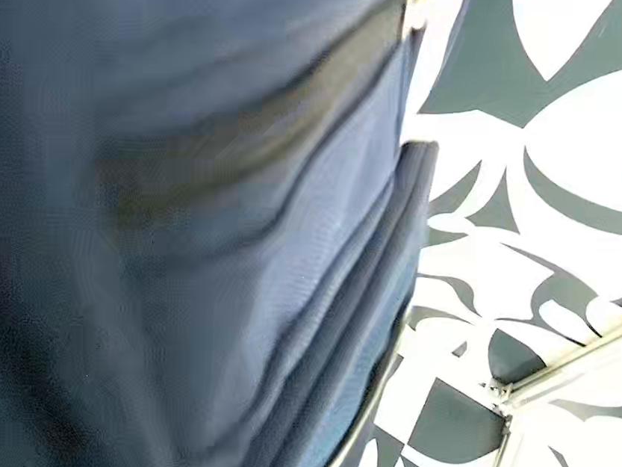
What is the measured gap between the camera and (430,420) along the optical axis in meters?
0.897

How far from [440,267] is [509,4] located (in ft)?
1.187

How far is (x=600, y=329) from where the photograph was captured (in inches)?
27.82

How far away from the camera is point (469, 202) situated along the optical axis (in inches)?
24.95

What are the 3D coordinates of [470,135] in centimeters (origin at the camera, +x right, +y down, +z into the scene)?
(16.0, -9.4, 56.6)

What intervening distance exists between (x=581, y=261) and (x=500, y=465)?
400mm

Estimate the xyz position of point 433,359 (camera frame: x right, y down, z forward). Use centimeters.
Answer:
(20.7, 20.9, 92.7)

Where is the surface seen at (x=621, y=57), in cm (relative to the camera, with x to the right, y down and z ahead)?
(24.2, -13.1, 45.8)

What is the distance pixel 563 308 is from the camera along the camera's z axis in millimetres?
705

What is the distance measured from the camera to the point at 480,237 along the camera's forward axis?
2.195ft

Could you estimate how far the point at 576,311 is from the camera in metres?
0.699

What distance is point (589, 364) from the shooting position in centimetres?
73.8

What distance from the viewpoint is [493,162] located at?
0.580 meters

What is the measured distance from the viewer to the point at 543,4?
0.449m

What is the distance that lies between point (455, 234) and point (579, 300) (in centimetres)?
16.3
